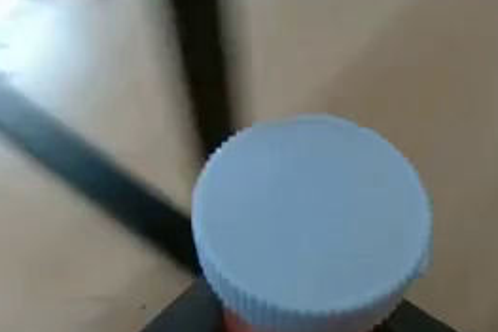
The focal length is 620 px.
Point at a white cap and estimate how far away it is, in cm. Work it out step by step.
Location: (309, 211)
Opposite edges: (194, 227), (430, 227)
Apparent size = 430 - 194 = 236 px
True size ≈ 2.5 cm
Distance from the camera = focal length * true size / apparent size = 620 * 2.5 / 236 = 6.6 cm
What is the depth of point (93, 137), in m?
0.153
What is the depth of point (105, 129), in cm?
15.4
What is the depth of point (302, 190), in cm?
6.7
